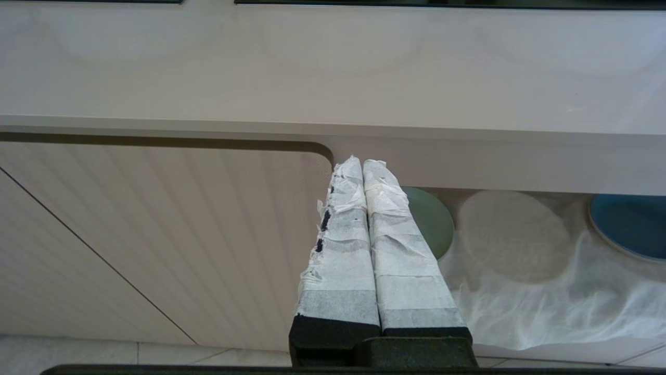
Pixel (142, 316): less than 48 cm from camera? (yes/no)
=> No
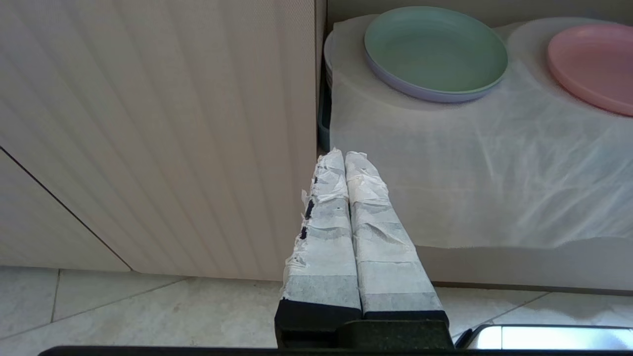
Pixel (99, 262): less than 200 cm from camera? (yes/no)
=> Yes
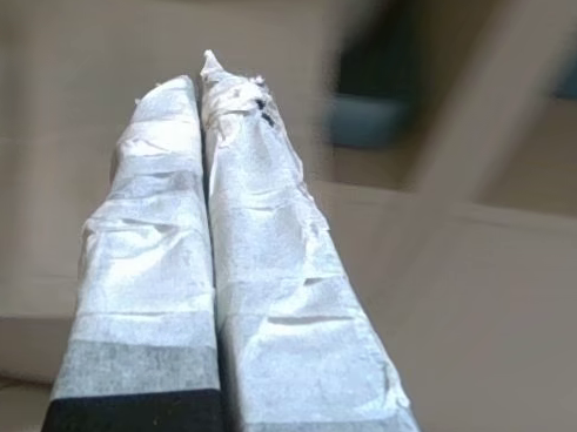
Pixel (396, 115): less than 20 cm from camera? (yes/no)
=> No
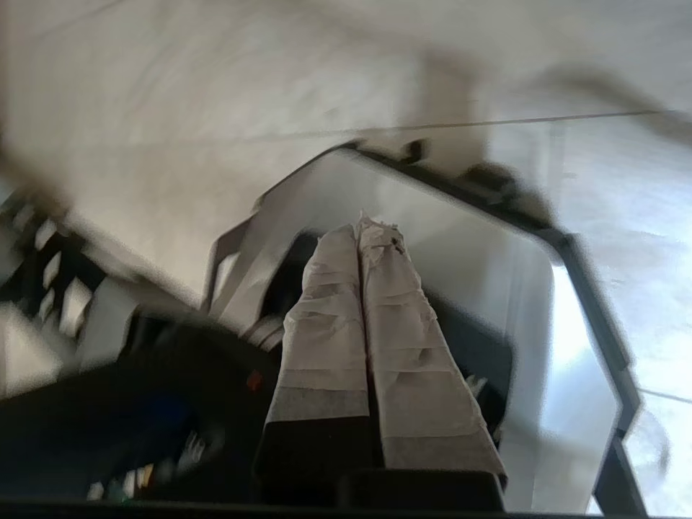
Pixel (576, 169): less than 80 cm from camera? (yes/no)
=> Yes
